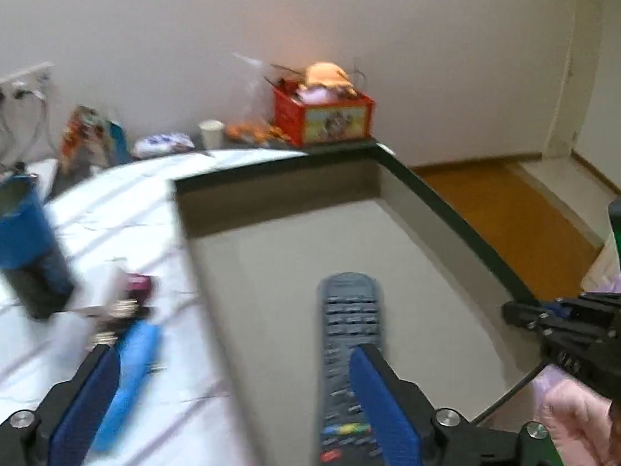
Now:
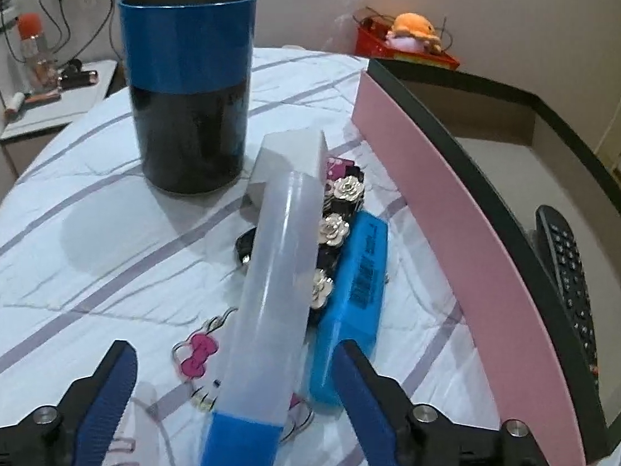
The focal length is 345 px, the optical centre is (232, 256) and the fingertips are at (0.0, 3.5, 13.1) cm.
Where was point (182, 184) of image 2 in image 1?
[38, 313]
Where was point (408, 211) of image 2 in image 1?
[192, 312]
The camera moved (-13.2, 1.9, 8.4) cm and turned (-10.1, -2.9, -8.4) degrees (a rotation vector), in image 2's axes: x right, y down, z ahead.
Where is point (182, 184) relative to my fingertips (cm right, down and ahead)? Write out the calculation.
Same point in image 1: (38, 313)
Lens distortion: too large to triangulate
Depth by eye ≈ 19.1 cm
Right of the camera = (x − centre x) × depth / focal length = (182 − 232) × 19.1 / 345 = -2.8 cm
Down from the camera = (y − centre y) × depth / focal length = (184 − 256) × 19.1 / 345 = -4.0 cm
From the fingertips = (right, down, depth) − fingertips = (-2.8, -4.0, 19.1) − (0.0, 3.5, 13.1) = (-2.8, -7.5, 6.0) cm
Is that point where the fingertips would close? no
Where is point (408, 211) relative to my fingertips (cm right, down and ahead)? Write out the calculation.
Same point in image 1: (192, 312)
Lens distortion: too large to triangulate
Depth by eye ≈ 19.8 cm
Right of the camera ≈ 11.2 cm
Down from the camera ≈ -2.8 cm
From the fingertips = (right, down, depth) − fingertips = (11.2, -2.8, 19.8) − (0.0, 3.5, 13.1) = (11.2, -6.3, 6.7) cm
Is that point where the fingertips would close? no
